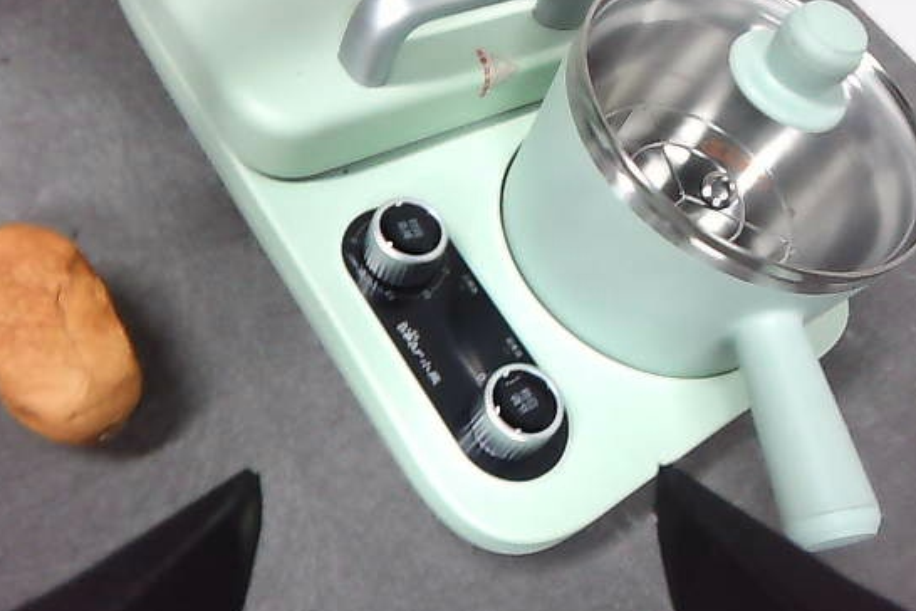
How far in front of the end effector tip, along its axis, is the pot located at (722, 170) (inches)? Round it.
10 inches.
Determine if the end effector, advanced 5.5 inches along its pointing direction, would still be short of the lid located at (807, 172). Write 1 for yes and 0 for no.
1
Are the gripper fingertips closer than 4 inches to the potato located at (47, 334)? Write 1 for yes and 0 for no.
0
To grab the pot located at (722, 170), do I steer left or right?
Right.
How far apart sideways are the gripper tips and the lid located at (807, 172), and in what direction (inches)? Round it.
Right 6 inches.
